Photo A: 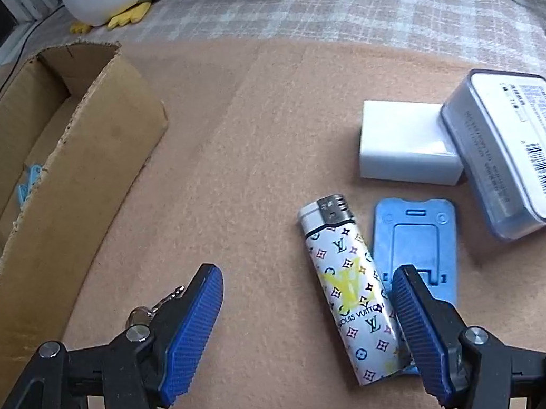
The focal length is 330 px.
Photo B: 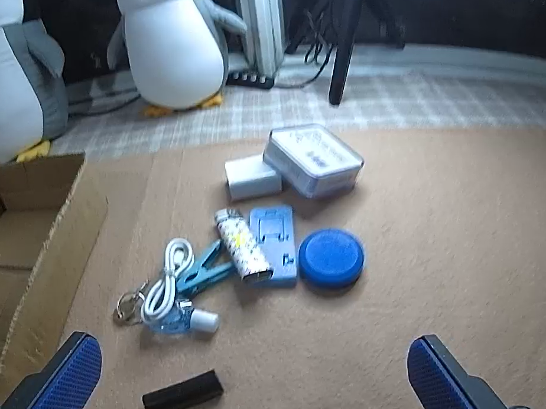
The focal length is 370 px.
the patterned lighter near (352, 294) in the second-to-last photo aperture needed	2 centimetres
